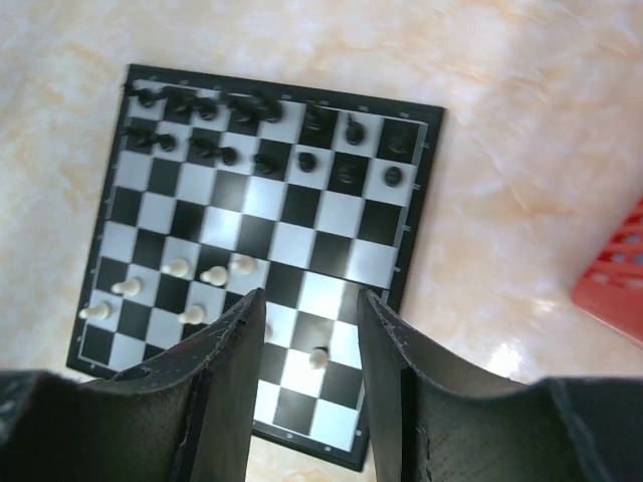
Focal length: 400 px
Look at the red basket at column 608, row 291. Is the white pawn at column 98, row 311 closer to the camera than that, or farther? Answer: Farther
If the robot picked up the red basket at column 608, row 291, which horizontal direction would it need to carry it to reach the white pawn at column 98, row 311? Answer: Left
Compared to the red basket at column 608, row 291, does the black pawn at column 306, row 158 lie to the left or the right in this wrist-camera image? Answer: Left
